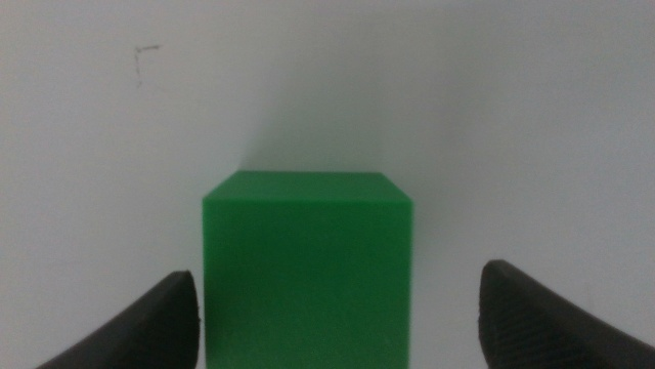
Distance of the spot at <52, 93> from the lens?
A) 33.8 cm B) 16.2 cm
B
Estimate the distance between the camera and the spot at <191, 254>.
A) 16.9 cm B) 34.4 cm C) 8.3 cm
A
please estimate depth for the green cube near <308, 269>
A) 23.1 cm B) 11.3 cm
B
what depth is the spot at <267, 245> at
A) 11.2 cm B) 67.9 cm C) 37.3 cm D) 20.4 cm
A
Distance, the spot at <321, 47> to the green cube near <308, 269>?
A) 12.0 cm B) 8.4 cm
B
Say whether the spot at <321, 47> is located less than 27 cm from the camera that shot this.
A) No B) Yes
B
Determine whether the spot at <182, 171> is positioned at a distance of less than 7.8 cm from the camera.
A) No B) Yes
A
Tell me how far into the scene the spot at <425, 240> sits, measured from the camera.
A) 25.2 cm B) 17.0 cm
B
